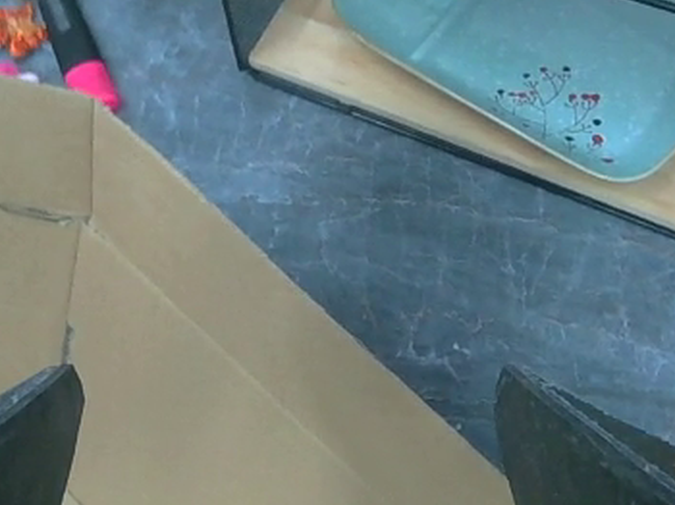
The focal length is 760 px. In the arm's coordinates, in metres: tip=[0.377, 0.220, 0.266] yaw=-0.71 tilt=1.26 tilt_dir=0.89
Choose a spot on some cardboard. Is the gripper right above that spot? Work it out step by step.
Cardboard: at (56, 232)
Where the gripper would land: (318, 465)
Gap right in the picture ≈ -0.096 m
Gap up in the picture ≈ 0.087 m
Picture right, in the arm's axes = (cos(yaw), sin(yaw)) = (cos(-0.71), sin(-0.71)) = (0.758, -0.652)
Picture up, in the arm's axes = (-sin(yaw), cos(yaw)) = (0.652, 0.758)
Move = gap right × picture right + gap up × picture up = -0.096 × (0.758, -0.652) + 0.087 × (0.652, 0.758) = (-0.016, 0.129) m
Target = tip + move = (0.377, 0.220) + (-0.016, 0.129) = (0.361, 0.349) m
Length of the move = √((-0.016)² + 0.129²) = 0.130 m
Lined up (within 0.02 m)? 0.130 ≥ 0.02, so no
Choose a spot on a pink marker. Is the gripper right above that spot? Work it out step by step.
Pink marker: at (78, 53)
Where the gripper would land: (318, 465)
Gap right in the picture ≈ -0.157 m
Gap up in the picture ≈ 0.281 m
Picture right, in the arm's axes = (cos(yaw), sin(yaw)) = (cos(-0.71), sin(-0.71)) = (0.758, -0.652)
Picture up, in the arm's axes = (-sin(yaw), cos(yaw)) = (0.652, 0.758)
Move = gap right × picture right + gap up × picture up = -0.157 × (0.758, -0.652) + 0.281 × (0.652, 0.758) = (0.064, 0.315) m
Target = tip + move = (0.377, 0.220) + (0.064, 0.315) = (0.441, 0.535) m
Length of the move = √(0.064² + 0.315²) = 0.321 m
Lined up (within 0.02 m)? 0.321 ≥ 0.02, so no
